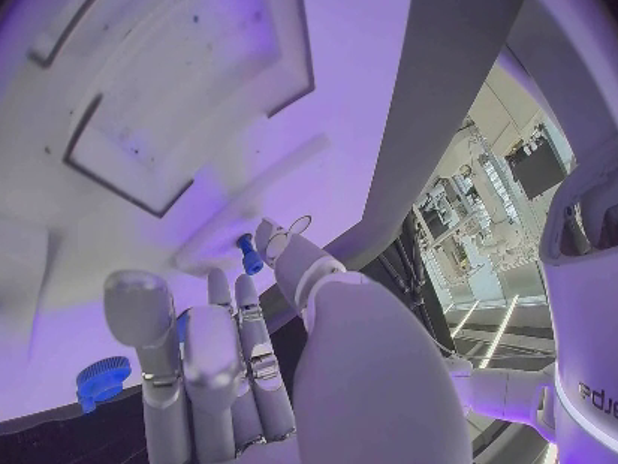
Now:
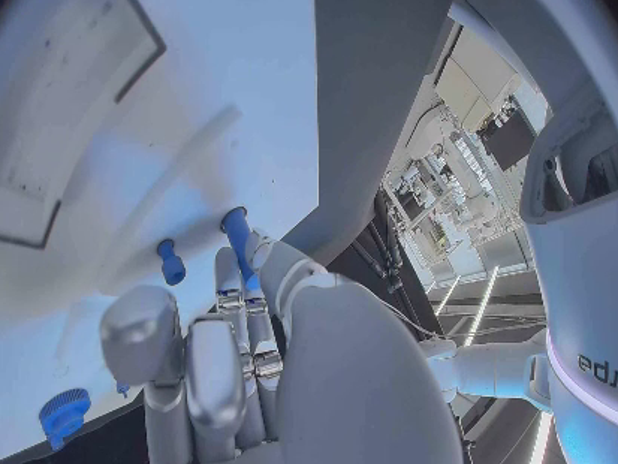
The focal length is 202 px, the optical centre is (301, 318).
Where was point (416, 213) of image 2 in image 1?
[440, 232]
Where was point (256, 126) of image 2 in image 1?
[335, 152]
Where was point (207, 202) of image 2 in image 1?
[283, 209]
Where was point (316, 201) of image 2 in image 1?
[360, 215]
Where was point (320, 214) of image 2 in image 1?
[360, 228]
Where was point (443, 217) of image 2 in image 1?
[467, 239]
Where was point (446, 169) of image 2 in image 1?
[473, 191]
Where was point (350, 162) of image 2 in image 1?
[394, 186]
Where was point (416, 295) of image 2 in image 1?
[435, 314]
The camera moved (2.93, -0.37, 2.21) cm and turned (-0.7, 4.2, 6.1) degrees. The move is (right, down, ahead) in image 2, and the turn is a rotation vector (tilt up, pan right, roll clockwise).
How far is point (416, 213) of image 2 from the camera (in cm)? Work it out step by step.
In image 1: (440, 232)
Lens distortion: too large to triangulate
Estimated depth ≈ 296.8 cm
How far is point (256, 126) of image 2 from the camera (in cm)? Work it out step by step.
In image 1: (335, 152)
Lens distortion: too large to triangulate
Estimated depth ≈ 9.1 cm
